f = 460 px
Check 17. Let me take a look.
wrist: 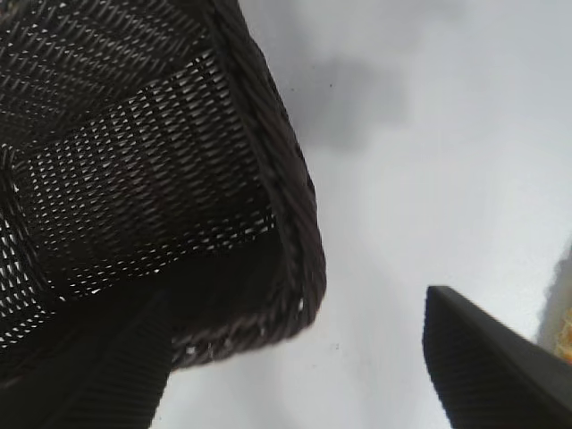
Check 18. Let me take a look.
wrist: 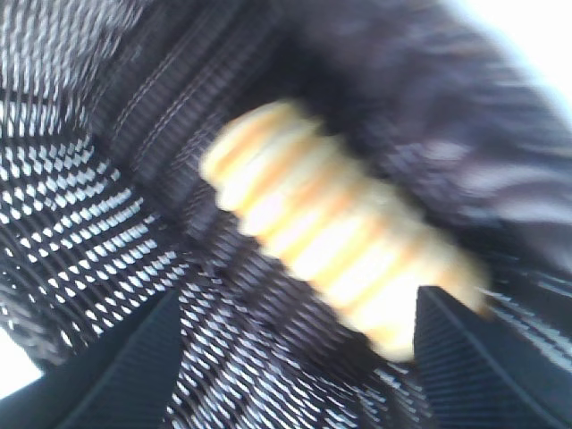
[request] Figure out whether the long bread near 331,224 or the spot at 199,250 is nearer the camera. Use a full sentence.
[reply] In the comparison between the spot at 199,250 and the long bread near 331,224, the closer to the camera is the long bread near 331,224.
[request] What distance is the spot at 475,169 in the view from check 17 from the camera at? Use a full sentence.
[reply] The estimated depth of the spot at 475,169 in the view from check 17 from the camera is 291 millimetres.
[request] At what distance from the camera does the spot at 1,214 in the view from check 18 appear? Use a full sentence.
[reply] Relative to the camera, the spot at 1,214 in the view from check 18 sits at a depth of 203 millimetres.
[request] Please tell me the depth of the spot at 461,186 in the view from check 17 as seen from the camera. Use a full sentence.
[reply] From where the picture was taken, the spot at 461,186 in the view from check 17 is about 293 millimetres away.
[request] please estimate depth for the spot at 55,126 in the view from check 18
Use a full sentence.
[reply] The spot at 55,126 in the view from check 18 lies at roughly 234 millimetres from the camera.
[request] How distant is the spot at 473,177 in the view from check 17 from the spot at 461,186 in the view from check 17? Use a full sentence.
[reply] The spot at 473,177 in the view from check 17 lies at a distance from the spot at 461,186 in the view from check 17 of about 9 millimetres.
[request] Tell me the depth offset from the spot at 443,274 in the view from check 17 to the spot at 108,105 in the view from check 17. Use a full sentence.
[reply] The depth of the spot at 108,105 in the view from check 17 exceeds that of the spot at 443,274 in the view from check 17 by 54 millimetres.
